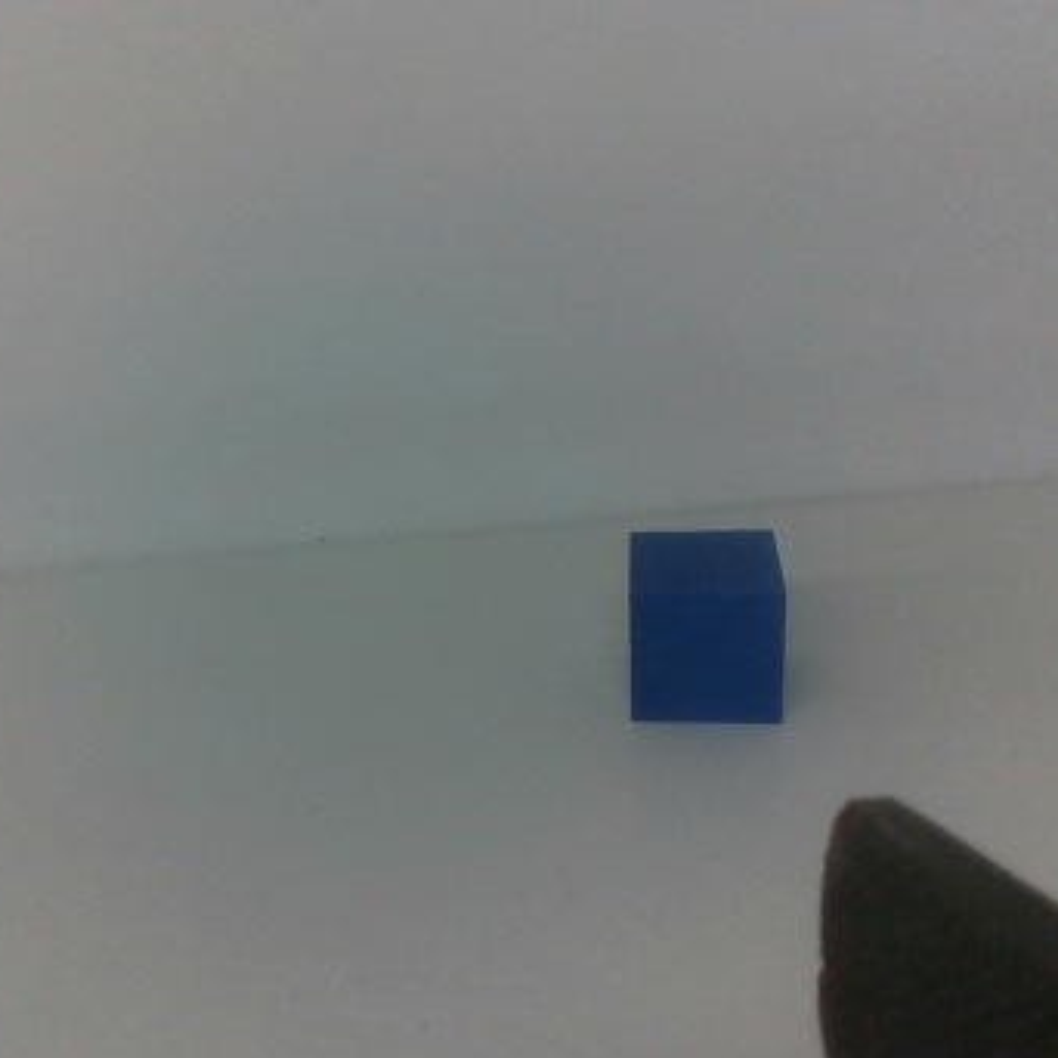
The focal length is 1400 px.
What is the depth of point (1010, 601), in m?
0.544
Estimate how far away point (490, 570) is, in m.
0.622
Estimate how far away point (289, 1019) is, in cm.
38.3
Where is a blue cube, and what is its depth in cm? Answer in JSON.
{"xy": [709, 601], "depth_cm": 46.5}
